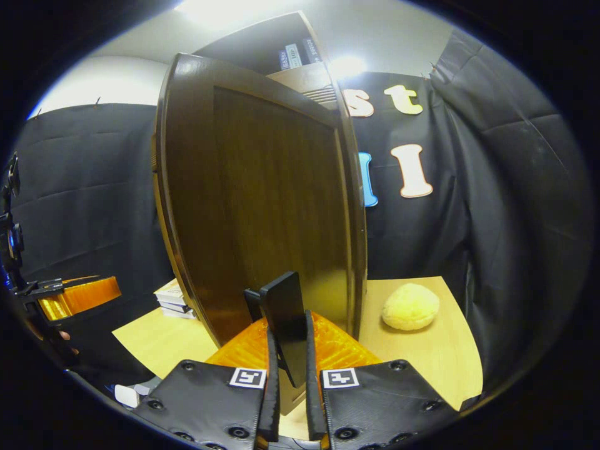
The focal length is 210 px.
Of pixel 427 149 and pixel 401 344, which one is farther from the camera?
pixel 427 149

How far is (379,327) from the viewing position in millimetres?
495

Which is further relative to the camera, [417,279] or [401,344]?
[417,279]

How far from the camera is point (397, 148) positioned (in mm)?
871

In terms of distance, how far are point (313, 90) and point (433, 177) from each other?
81.8 centimetres

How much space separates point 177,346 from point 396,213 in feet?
3.646

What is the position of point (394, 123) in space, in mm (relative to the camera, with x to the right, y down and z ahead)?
(504, -612, 856)

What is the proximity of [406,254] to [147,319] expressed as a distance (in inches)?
49.76

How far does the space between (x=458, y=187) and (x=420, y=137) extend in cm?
34.6

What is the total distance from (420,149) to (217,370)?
1122mm

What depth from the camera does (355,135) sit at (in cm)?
93.6

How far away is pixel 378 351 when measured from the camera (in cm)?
39.3

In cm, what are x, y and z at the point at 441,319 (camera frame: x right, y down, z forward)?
(43.0, 31.8, 43.0)

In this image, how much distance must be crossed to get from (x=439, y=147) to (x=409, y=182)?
292 millimetres

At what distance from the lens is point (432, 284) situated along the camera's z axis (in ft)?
2.137

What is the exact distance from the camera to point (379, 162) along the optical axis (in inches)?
35.96

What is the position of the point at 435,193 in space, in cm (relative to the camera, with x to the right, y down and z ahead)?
(66.7, -17.9, 81.5)

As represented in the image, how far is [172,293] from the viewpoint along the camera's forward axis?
625mm

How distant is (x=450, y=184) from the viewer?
770 mm

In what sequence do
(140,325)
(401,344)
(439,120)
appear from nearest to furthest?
(401,344)
(140,325)
(439,120)

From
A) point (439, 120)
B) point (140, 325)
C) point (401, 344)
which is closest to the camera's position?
point (401, 344)

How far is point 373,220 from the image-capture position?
0.958m
